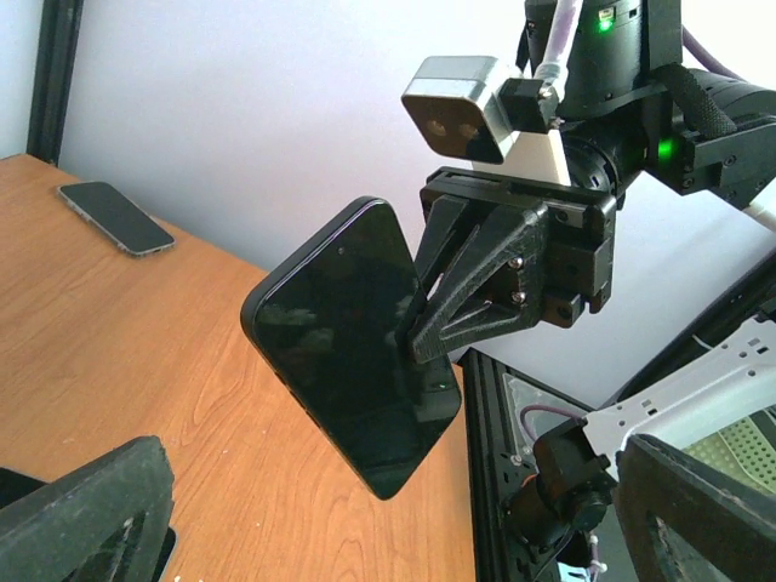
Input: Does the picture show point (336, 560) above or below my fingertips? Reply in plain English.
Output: In the picture, point (336, 560) is below the fingertips.
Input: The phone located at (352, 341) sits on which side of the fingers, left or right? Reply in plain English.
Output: The answer is left.
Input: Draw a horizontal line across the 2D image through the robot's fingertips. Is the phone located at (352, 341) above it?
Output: Yes.
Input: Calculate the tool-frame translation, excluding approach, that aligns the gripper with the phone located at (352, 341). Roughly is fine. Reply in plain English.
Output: It's 1 cm left and 2 cm down.
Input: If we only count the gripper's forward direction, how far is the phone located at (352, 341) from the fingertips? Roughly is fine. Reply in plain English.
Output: 9 cm more.
